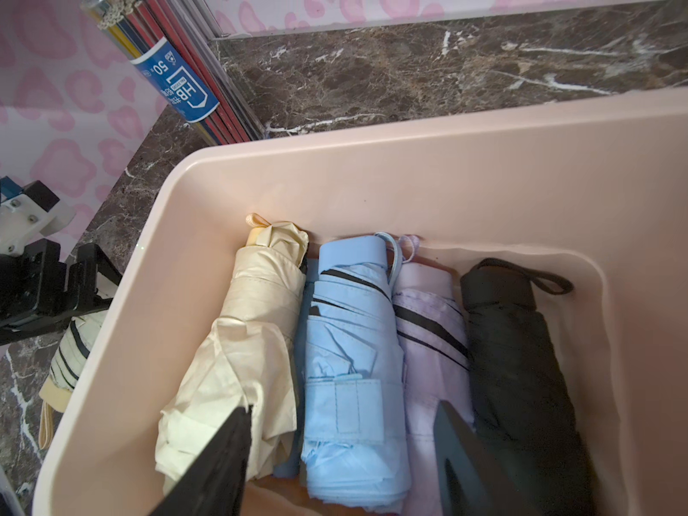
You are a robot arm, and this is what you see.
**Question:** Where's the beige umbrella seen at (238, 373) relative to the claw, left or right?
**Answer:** left

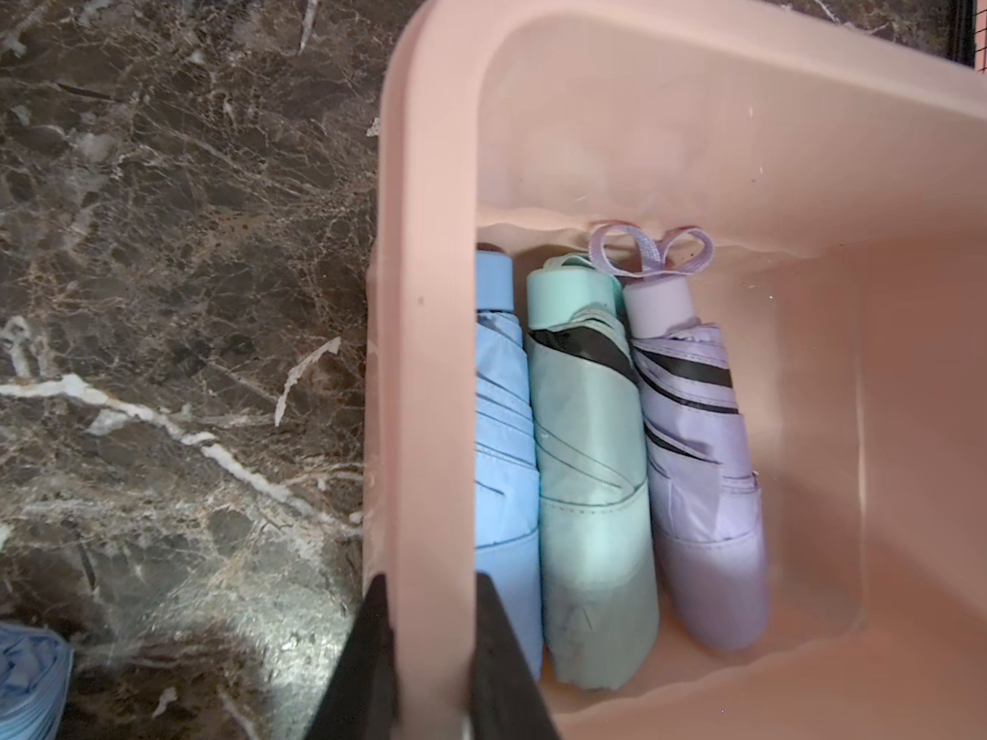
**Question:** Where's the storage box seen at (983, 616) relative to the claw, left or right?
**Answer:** right

